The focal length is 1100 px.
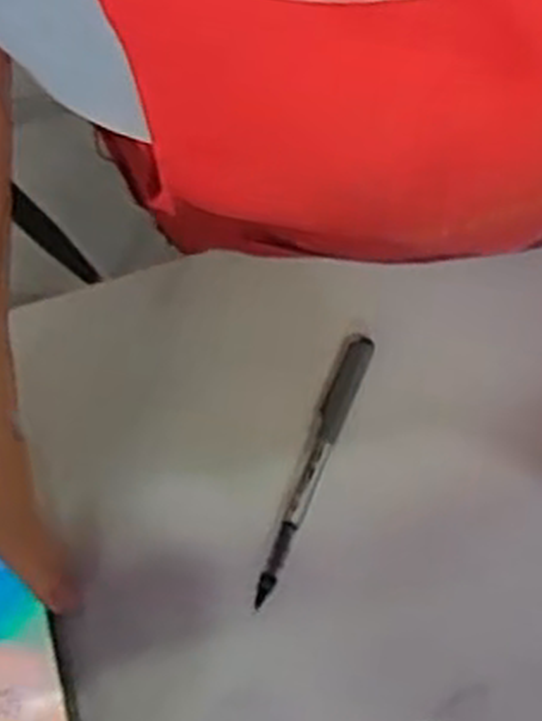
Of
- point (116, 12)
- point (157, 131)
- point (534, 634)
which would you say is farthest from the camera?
point (534, 634)

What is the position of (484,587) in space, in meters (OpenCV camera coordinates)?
(0.111, 0.116, 0.586)

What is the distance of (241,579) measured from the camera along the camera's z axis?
1.961 ft

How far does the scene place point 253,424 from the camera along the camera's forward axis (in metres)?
0.617

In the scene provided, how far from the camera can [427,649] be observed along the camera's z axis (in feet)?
1.908

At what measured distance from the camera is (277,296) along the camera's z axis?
24.65 inches

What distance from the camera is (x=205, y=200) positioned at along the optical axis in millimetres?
407

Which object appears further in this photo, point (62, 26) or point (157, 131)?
point (157, 131)

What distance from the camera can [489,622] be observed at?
1.912 feet

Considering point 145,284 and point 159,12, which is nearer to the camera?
point 159,12

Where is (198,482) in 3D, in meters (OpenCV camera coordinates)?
(-0.038, 0.063, 0.613)

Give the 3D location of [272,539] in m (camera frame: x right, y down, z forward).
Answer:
(0.002, 0.091, 0.599)

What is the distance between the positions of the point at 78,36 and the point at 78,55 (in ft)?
0.040

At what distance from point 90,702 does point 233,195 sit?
11.75 inches

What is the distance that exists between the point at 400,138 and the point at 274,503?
0.911 feet

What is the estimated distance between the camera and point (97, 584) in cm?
59.6

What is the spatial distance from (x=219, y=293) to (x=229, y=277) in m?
0.011

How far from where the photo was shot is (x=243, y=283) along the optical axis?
630 mm

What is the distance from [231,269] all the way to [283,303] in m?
0.036

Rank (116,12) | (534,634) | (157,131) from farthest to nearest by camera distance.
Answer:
1. (534,634)
2. (157,131)
3. (116,12)

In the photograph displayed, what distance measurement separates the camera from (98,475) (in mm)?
609

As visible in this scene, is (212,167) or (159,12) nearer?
(159,12)

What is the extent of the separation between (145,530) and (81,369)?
0.093 metres
